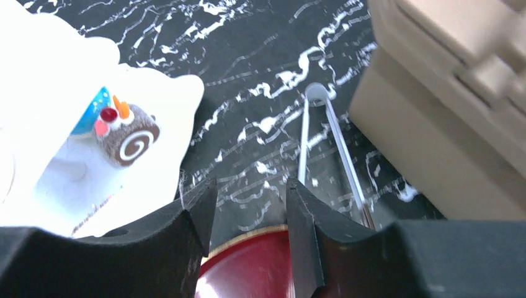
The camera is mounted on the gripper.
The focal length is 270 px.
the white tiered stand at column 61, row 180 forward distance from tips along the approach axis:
8.0 centimeters.
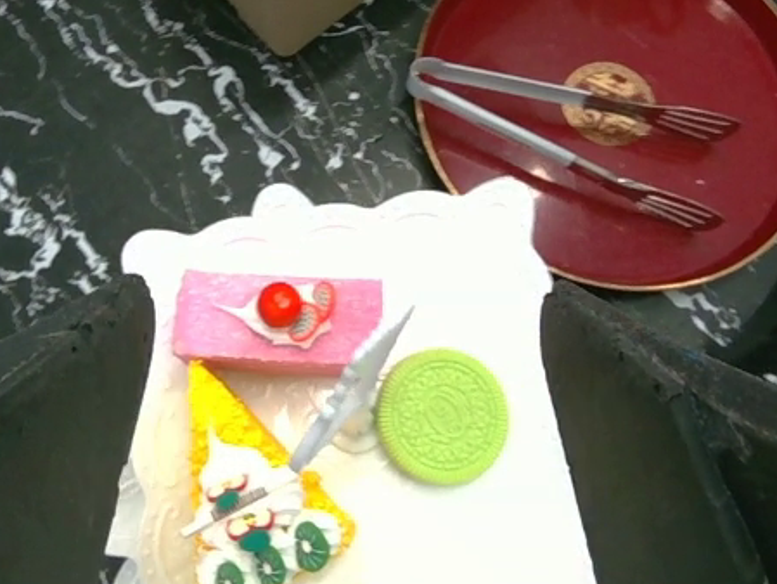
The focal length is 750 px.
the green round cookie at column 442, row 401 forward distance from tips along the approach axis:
2.5 centimeters.
